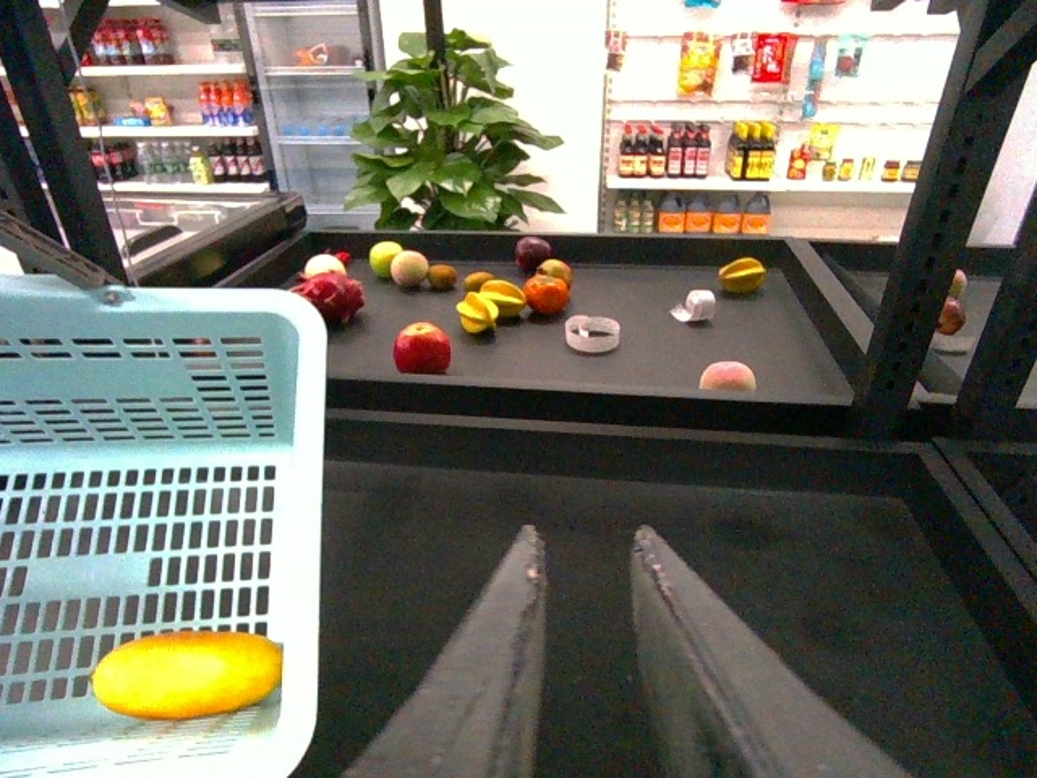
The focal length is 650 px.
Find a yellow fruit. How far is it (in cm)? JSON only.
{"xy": [174, 673], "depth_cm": 40.0}
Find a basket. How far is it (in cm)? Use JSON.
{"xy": [164, 409], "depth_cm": 49.3}
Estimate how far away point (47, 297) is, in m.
0.387
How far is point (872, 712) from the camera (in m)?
0.540
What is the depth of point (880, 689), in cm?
55.6
